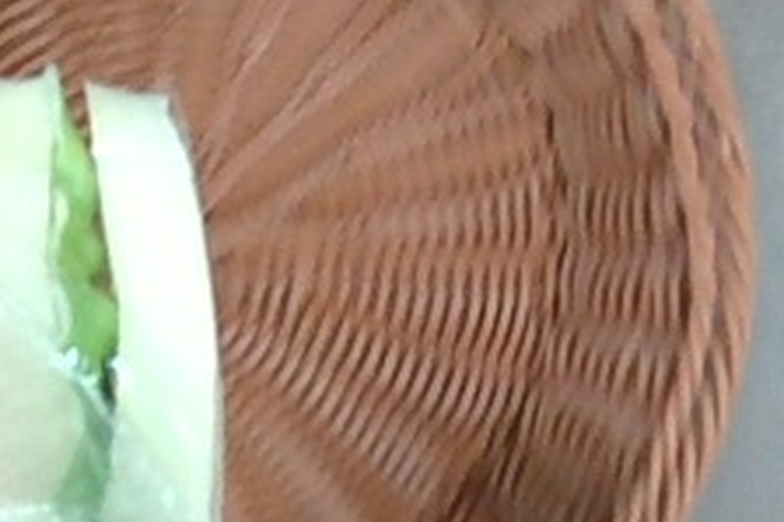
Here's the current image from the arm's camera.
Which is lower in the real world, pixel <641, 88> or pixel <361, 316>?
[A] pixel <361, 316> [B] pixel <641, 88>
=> A
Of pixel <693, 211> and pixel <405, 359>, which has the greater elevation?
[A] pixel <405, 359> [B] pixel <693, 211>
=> B
